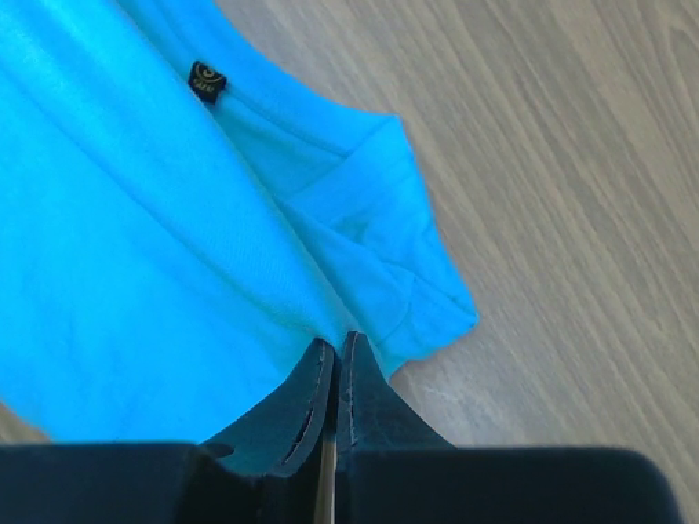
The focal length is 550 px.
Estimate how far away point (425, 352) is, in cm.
23.7
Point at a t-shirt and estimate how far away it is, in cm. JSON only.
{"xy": [139, 246], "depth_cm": 23.5}
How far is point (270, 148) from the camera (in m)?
0.247
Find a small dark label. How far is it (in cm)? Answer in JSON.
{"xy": [207, 83], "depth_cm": 24.2}
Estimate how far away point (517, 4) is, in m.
0.250
